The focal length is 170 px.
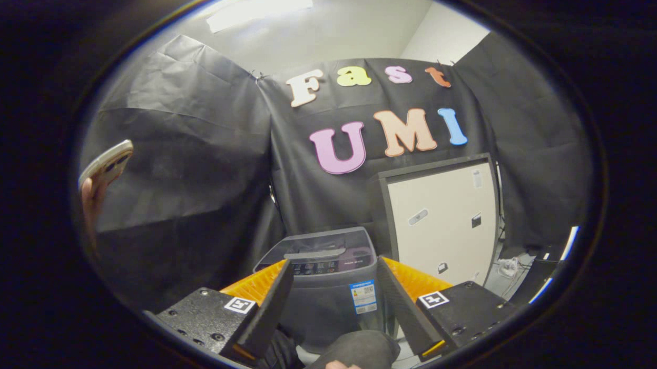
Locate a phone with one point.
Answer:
[108, 163]

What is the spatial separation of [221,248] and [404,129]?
0.978 m

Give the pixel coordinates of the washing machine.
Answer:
(324, 289)

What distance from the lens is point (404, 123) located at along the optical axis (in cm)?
74.0

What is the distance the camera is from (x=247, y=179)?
71.0 centimetres

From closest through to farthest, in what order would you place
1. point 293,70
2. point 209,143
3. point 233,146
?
point 209,143 < point 233,146 < point 293,70

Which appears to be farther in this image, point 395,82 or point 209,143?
point 395,82

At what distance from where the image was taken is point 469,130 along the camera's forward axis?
716mm

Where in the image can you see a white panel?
(442, 221)

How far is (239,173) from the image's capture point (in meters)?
0.671

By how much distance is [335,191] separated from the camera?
748 millimetres

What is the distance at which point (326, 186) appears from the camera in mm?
754

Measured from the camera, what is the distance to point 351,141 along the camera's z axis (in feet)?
2.468

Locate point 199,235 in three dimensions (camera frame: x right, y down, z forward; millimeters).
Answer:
(-424, 182, 424)

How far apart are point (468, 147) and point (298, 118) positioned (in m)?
0.938

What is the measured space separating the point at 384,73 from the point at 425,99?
11.84 inches

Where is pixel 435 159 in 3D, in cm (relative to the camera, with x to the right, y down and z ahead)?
(52.1, -14.7, 71.8)

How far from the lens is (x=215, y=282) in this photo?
1.357ft

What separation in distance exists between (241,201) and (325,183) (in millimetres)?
379
